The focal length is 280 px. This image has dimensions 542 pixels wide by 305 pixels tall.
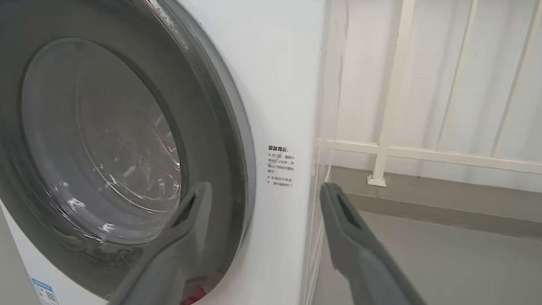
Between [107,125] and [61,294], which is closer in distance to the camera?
[107,125]

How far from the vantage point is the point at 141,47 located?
269 millimetres

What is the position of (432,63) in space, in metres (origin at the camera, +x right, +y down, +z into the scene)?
(0.633, -0.349, 1.128)

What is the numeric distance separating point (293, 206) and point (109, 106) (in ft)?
1.03

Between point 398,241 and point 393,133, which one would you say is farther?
point 393,133

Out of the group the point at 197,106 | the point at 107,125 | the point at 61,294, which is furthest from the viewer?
the point at 61,294

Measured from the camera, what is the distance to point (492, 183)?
1.21m

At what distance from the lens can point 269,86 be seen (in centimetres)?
28.3

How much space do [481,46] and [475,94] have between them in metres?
0.17

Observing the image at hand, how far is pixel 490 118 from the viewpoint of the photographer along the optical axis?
110.7 cm

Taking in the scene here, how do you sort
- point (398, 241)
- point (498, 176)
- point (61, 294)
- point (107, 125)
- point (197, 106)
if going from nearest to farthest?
point (197, 106)
point (107, 125)
point (61, 294)
point (398, 241)
point (498, 176)

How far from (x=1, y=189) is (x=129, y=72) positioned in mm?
315

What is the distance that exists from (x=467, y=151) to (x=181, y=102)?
1.26m

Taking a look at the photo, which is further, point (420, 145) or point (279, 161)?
point (420, 145)

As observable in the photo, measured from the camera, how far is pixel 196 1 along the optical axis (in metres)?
0.28

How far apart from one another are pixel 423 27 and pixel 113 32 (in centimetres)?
117.0

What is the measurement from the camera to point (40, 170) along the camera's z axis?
1.430 feet

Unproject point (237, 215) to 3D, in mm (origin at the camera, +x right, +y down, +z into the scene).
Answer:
(-38, 70, 298)

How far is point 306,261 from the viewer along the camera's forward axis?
0.36 m

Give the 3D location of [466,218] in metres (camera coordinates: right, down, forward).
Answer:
(0.723, 0.244, 1.033)

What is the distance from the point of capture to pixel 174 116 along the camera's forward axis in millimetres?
287

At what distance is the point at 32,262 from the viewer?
534 mm

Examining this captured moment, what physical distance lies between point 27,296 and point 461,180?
163.3 centimetres
